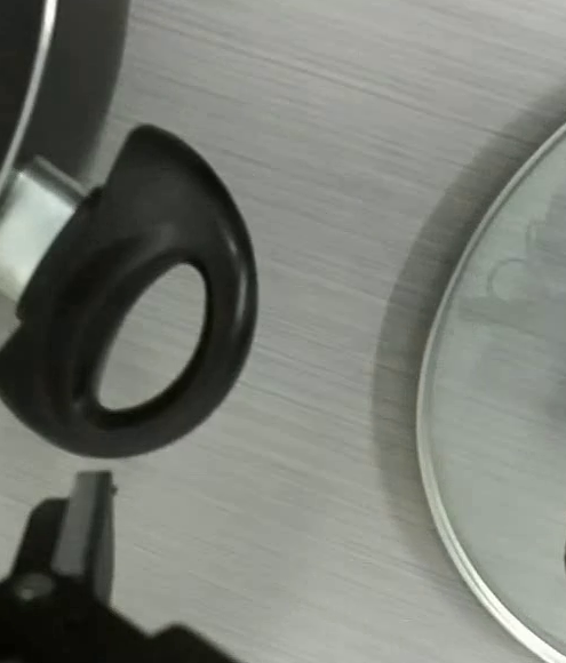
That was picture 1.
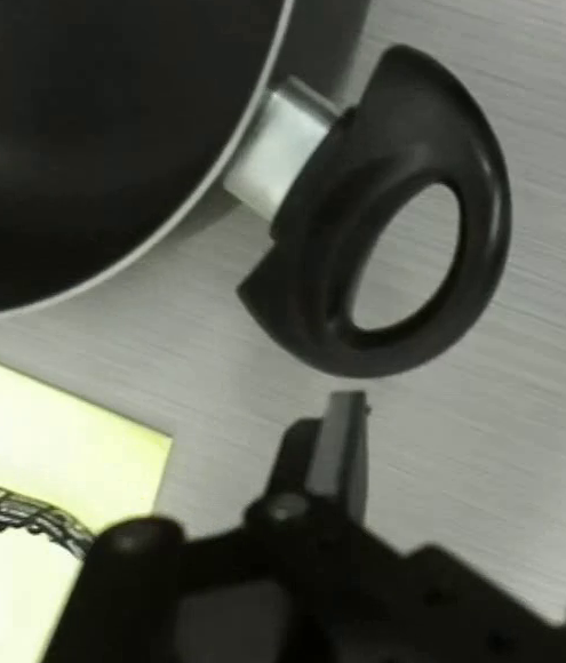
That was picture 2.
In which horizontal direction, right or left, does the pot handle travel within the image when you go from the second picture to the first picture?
Left
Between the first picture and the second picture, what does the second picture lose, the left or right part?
Right
